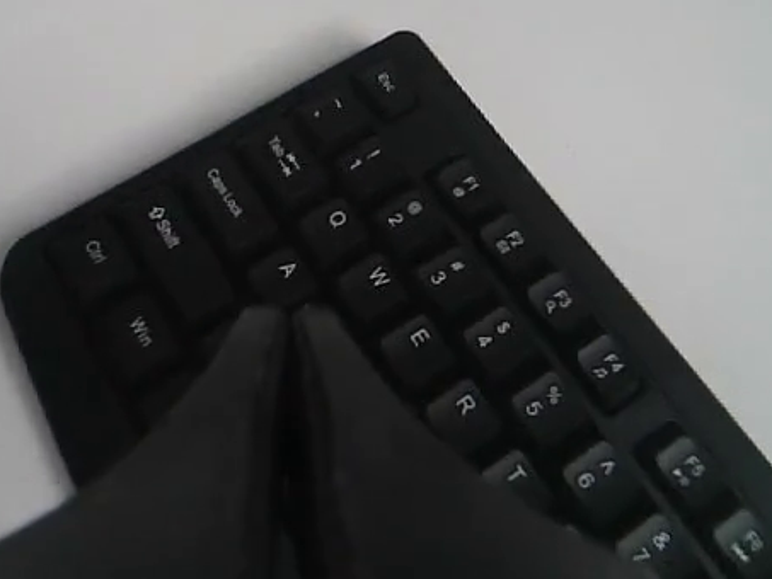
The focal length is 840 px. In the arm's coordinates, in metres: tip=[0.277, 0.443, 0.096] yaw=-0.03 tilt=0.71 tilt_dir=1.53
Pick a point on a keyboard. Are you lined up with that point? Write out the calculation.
Keyboard: at (363, 194)
Where the gripper would land if it went straight down: (265, 449)
Offset right in the image ≈ 0.024 m
Offset up in the image ≈ 0.065 m
Image right, in the arm's axes = (cos(yaw), sin(yaw)) = (cos(-0.03), sin(-0.03)) = (1.000, -0.030)
Image up, in the arm's axes = (-sin(yaw), cos(yaw)) = (0.030, 1.000)
Move = offset right × image right + offset up × image up = 0.024 × (1.000, -0.030) + 0.065 × (0.030, 1.000) = (0.026, 0.064) m
Target = tip + move = (0.277, 0.443) + (0.026, 0.064) = (0.303, 0.507) m
Length of the move = √(0.026² + 0.064²) = 0.069 m
Lined up (within 0.02 m)? 0.069 ≥ 0.02, so no
